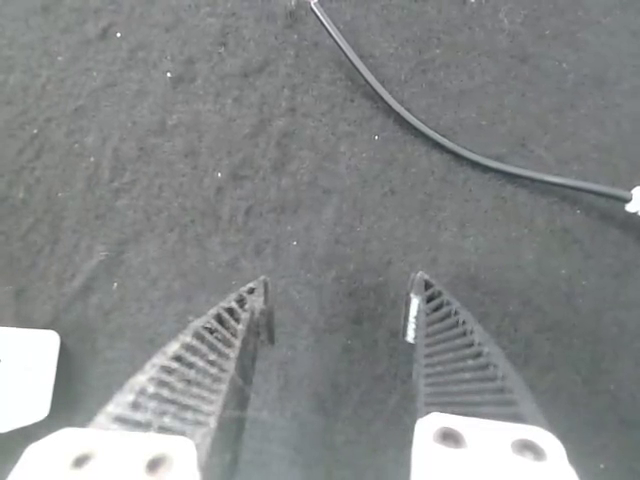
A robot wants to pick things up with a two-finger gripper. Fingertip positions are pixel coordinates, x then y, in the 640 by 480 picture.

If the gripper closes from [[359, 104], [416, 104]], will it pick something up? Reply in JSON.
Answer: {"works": false, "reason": "slips"}

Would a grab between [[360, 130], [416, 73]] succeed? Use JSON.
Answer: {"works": true}

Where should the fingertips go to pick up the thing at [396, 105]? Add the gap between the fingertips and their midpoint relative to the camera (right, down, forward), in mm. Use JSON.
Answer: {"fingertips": [[362, 128], [414, 81]], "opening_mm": 26, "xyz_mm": [27, -46, 164]}

